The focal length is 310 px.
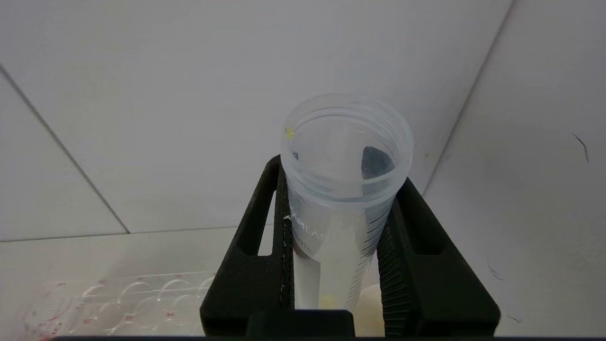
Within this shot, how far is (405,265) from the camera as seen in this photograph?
0.359ft

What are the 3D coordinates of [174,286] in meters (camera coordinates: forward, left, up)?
(0.341, 0.145, -0.124)

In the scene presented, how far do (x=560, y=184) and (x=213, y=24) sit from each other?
269mm

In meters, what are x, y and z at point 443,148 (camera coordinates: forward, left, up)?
(0.350, -0.158, 0.029)

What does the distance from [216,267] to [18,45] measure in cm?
28.1

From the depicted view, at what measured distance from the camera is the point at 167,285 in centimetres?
34.2

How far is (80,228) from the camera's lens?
40.1cm

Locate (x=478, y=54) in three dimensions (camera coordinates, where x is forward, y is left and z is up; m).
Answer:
(0.265, -0.150, 0.104)

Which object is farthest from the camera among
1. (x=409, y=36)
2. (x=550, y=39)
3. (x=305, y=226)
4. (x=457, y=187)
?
(x=457, y=187)

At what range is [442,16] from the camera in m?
0.238

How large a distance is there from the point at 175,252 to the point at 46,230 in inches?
6.82

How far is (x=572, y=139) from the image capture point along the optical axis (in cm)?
19.6

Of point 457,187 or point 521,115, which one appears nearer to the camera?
point 521,115

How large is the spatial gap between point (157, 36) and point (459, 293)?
0.250m

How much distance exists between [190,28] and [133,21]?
3.9 centimetres

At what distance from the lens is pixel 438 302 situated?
0.095m

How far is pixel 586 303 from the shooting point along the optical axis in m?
0.197

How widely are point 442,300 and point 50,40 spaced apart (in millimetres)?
298

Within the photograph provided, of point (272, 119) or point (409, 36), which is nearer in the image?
point (409, 36)

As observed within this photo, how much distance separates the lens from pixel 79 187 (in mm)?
341

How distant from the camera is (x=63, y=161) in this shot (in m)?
0.311

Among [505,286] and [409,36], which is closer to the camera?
[409,36]

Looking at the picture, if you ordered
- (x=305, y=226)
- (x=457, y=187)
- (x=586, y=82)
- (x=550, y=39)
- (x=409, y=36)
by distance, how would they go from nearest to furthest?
1. (x=305, y=226)
2. (x=586, y=82)
3. (x=550, y=39)
4. (x=409, y=36)
5. (x=457, y=187)
